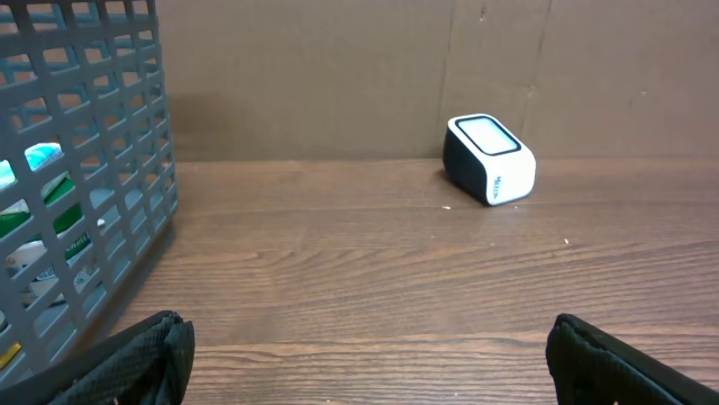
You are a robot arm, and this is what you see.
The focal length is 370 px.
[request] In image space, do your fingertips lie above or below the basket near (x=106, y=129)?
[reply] below
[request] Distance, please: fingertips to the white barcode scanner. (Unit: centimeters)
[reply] 41.7
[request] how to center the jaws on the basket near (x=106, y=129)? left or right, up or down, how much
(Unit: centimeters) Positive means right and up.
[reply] (-18.5, 0.4)
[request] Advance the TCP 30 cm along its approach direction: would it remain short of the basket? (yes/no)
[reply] no
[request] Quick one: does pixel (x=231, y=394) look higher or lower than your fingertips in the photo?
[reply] lower
